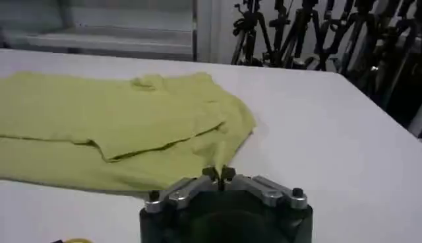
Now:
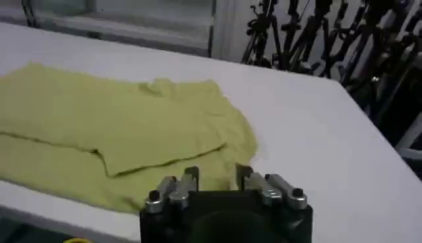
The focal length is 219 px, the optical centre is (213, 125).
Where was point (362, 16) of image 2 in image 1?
[352, 4]
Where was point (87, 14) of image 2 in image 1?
[64, 30]
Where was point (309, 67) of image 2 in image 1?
[302, 62]
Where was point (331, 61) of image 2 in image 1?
[325, 55]
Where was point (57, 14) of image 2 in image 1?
[30, 32]
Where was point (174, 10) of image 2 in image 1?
[155, 18]
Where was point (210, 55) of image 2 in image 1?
[196, 60]
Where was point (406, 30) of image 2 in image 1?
[399, 14]
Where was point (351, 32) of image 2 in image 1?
[343, 22]
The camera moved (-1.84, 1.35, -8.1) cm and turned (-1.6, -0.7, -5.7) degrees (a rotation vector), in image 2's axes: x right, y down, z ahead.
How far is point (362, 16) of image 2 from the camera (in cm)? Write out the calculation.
In image 1: (352, 4)
Lens distortion: small
With the camera's turn undone = (352, 4) rotated by (1.6, 0.7, 5.7) degrees = (370, 10)
Parallax in x = 370 - 362 = 8 px, too small to triangulate
Estimated depth: about 121.1 cm
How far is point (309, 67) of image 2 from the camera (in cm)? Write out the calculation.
In image 1: (302, 62)
Lens distortion: small
With the camera's turn undone = (302, 62) rotated by (1.6, 0.7, 5.7) degrees = (312, 64)
Parallax in x = 312 - 309 = 3 px, too small to triangulate
Estimated depth: about 126.5 cm
